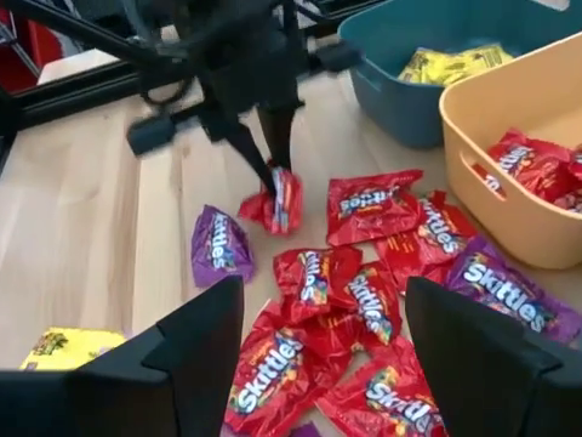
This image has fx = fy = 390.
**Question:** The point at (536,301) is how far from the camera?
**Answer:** 0.251 m

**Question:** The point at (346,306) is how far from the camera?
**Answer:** 0.257 m

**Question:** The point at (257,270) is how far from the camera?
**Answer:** 0.320 m

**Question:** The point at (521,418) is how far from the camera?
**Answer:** 0.062 m

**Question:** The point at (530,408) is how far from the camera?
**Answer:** 0.060 m

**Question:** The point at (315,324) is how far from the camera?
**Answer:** 0.263 m

